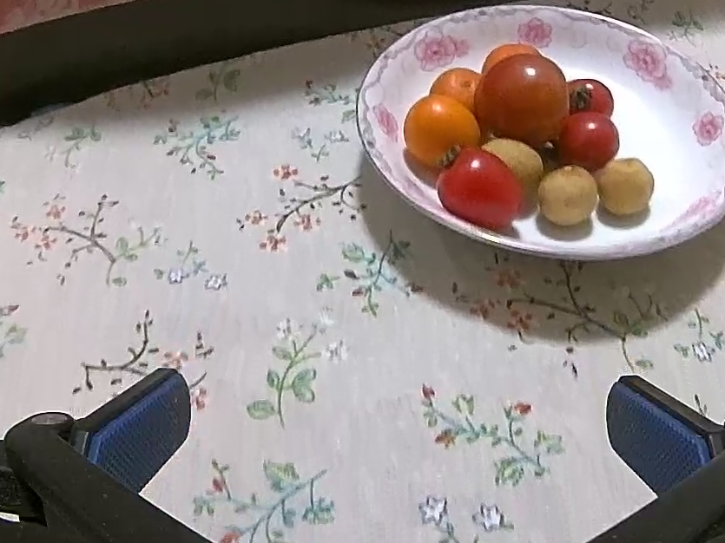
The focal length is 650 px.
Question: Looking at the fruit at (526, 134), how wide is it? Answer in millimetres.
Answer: 40

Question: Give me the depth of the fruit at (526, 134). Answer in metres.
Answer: 0.271

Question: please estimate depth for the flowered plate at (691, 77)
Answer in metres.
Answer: 0.302

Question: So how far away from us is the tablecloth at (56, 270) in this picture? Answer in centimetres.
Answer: 26.4

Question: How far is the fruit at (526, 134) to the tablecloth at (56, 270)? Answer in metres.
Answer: 0.217

